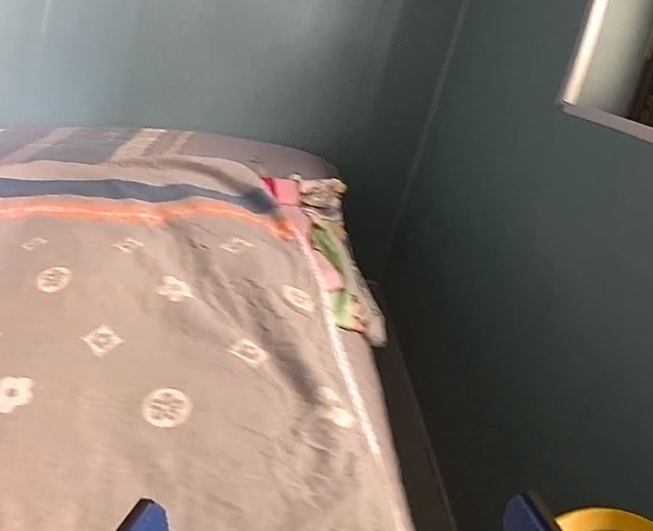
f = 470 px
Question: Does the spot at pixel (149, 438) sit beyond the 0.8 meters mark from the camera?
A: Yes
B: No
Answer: B: No

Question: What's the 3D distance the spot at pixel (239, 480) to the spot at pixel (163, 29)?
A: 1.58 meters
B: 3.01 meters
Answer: A: 1.58 meters

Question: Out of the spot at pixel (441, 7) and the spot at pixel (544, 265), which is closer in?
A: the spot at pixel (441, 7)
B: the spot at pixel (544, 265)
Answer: B: the spot at pixel (544, 265)

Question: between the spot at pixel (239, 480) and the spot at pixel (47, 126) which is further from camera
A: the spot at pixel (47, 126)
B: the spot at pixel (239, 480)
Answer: A: the spot at pixel (47, 126)

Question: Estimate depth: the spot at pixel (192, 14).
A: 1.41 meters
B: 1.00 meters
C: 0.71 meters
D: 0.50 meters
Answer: A: 1.41 meters

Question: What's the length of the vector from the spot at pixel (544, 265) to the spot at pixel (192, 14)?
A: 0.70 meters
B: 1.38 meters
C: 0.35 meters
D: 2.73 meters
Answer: B: 1.38 meters

